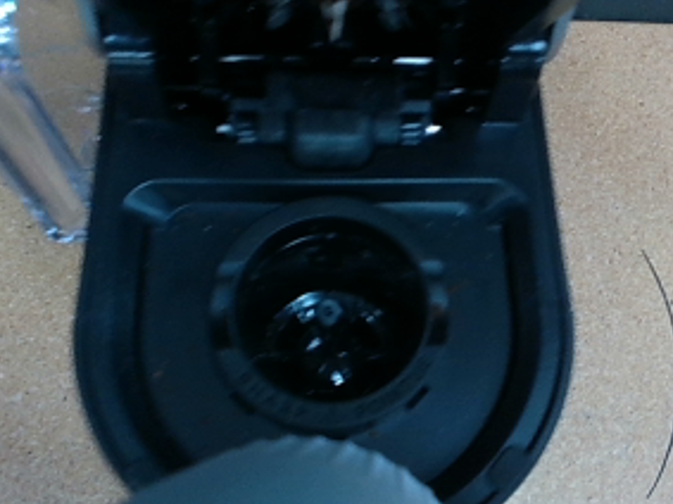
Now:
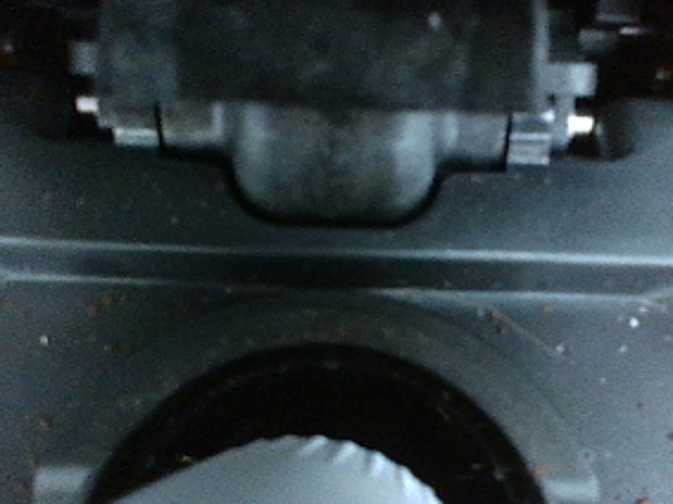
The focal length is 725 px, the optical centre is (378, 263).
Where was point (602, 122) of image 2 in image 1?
[444, 127]
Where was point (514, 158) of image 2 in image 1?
[404, 142]
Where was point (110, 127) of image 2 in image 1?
[235, 135]
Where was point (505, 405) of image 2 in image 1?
[404, 238]
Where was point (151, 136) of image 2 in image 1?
[252, 139]
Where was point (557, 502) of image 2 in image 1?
[425, 272]
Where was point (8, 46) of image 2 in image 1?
[181, 106]
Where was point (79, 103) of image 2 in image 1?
[217, 128]
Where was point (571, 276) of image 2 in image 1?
[432, 190]
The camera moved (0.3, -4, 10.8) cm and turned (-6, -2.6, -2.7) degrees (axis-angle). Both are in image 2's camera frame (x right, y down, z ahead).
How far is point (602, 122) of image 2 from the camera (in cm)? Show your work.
Same point in image 1: (444, 127)
Lens distortion: small
Corrected for the turn = (444, 127) rotated by (6, 2.6, 2.7) degrees = (488, 50)
Shift in x = 488 − 602 = -114 px
Pixels from centre = 488 − 378 = 110 px
Depth = (focal length × move right − pixels from centre × move ahead) / shift = (725 × 0.3 − 110 × 10.8) / (-114) = (217.5 − 1188) / (-114) = -970.5 / (-114) = 8.5 cm
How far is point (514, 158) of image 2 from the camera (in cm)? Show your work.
Same point in image 1: (404, 142)
Lens distortion: small
Corrected for the turn = (404, 142) rotated by (6, 2.6, 2.7) degrees = (446, 64)
Shift in y = 64 − 158 = -94 px
Pixels from centre = 64 − 263 = -199 px
Depth = (focal length × move down − pixels from centre × move ahead) / shift = (725 × (-4) − (-199) × 10.8) / (-94) = (-2900 − (-2149.2)) / (-94) = -750.8 / (-94) = 8.0 cm
